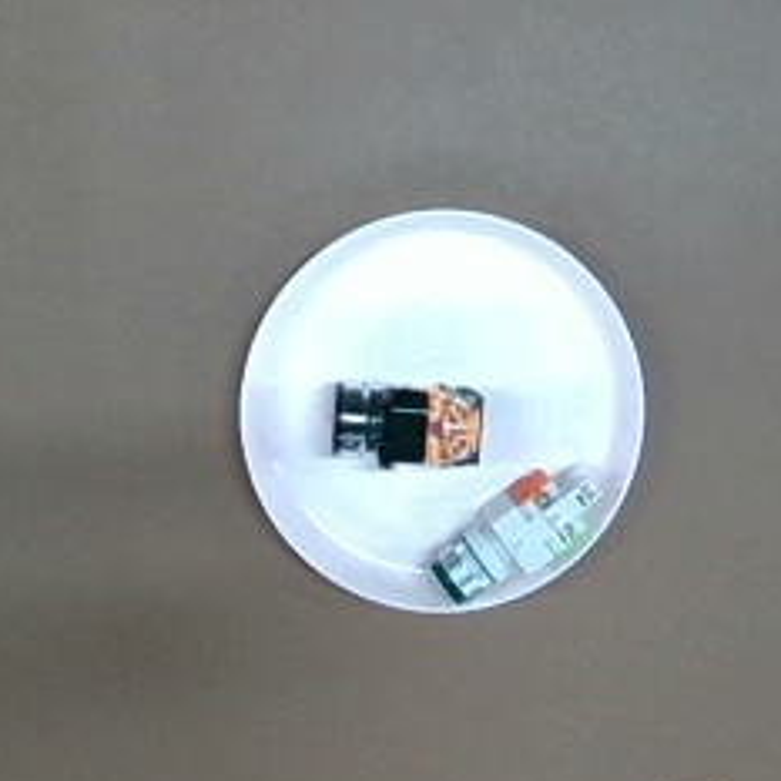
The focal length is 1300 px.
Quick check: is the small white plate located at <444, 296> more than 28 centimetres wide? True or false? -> False
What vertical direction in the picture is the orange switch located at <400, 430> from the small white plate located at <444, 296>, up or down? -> Down
